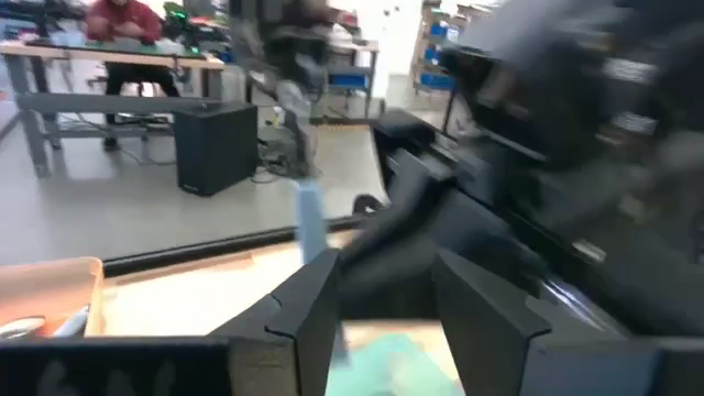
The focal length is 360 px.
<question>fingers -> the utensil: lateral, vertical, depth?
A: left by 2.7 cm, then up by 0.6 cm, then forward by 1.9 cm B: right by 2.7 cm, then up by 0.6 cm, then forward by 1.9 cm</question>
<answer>A: left by 2.7 cm, then up by 0.6 cm, then forward by 1.9 cm</answer>
